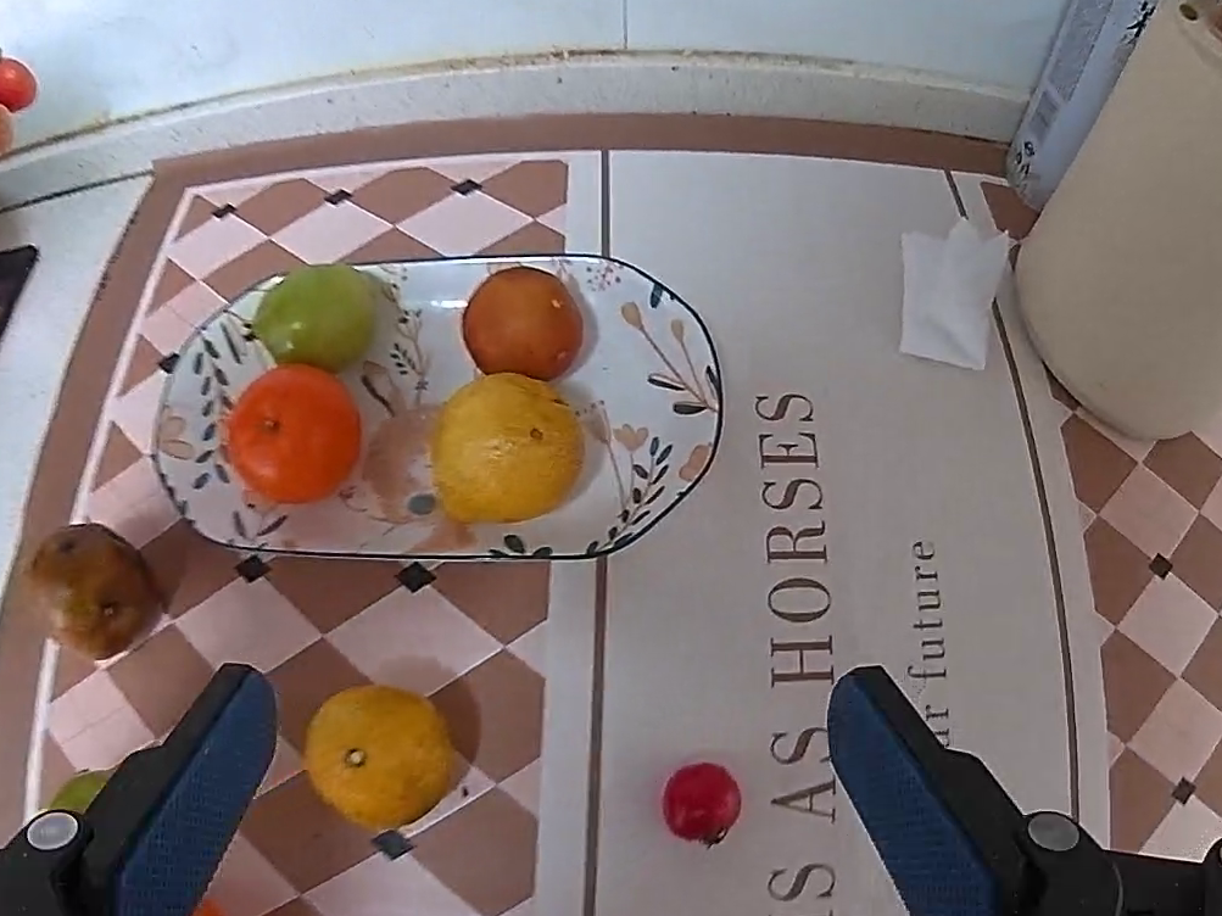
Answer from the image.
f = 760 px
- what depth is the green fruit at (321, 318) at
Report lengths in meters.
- 0.331 meters
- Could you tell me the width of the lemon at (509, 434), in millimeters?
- 59 millimeters
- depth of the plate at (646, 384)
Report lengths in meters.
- 0.351 meters
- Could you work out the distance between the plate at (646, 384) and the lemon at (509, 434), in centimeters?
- 9.3 centimeters
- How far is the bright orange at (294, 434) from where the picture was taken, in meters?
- 0.305 meters
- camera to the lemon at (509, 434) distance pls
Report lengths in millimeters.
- 285 millimeters
